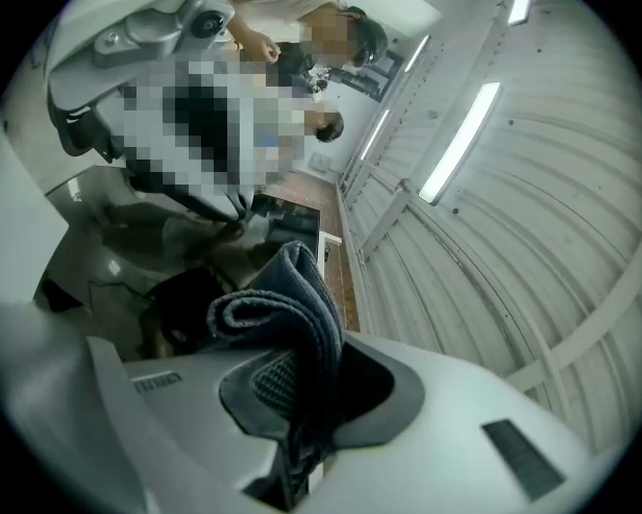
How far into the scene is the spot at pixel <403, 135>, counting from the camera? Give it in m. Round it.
Approx. 2.2 m
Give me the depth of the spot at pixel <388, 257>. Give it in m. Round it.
Approx. 1.9 m
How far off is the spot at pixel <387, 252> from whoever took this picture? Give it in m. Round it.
Approx. 2.0 m
